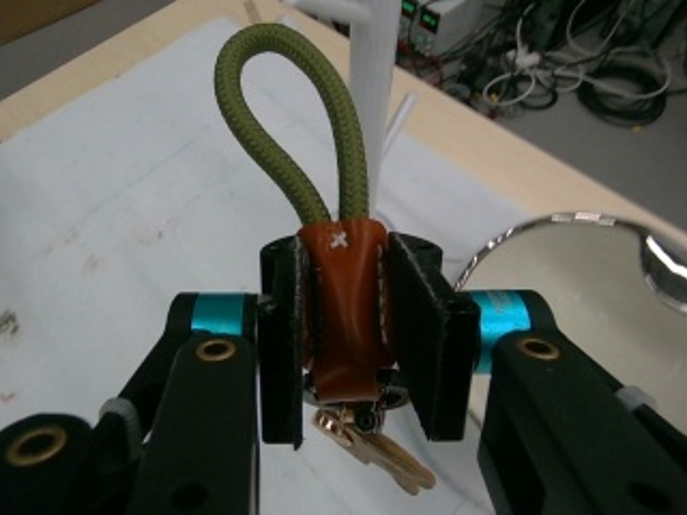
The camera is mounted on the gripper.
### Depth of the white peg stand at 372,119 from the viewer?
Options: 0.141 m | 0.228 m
0.228 m

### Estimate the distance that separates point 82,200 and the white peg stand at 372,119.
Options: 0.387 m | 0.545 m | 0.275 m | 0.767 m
0.275 m

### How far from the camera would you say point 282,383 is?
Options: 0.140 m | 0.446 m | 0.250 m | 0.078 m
0.078 m

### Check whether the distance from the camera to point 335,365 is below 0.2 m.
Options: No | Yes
Yes

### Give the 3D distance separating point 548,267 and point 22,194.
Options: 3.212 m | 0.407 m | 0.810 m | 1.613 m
0.407 m

